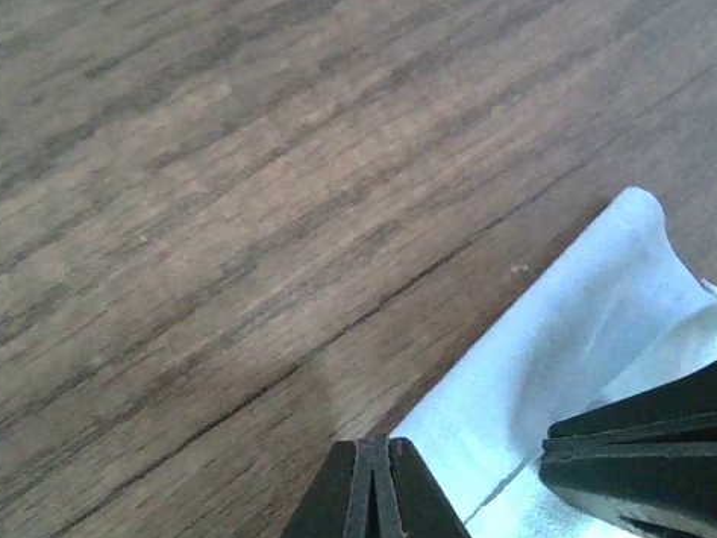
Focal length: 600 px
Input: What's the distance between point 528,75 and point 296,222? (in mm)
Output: 65 millimetres
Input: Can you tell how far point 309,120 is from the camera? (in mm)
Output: 121 millimetres
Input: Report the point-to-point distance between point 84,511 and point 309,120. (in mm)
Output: 83 millimetres
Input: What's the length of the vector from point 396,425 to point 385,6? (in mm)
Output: 89 millimetres
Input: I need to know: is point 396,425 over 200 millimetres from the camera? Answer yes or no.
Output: no
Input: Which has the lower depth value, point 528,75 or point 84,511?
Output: point 84,511
